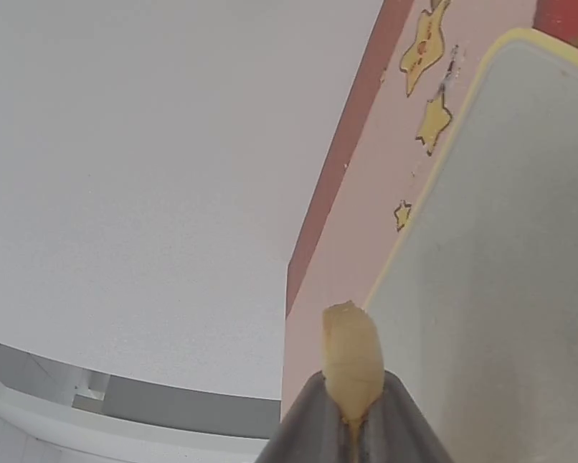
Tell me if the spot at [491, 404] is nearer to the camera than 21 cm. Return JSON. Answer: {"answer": true}
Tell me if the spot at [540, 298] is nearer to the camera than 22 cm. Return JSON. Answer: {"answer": true}
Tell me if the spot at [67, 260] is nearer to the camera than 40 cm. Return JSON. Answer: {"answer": false}
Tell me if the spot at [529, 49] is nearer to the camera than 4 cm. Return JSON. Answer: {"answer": false}
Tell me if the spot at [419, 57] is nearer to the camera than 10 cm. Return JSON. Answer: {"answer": false}
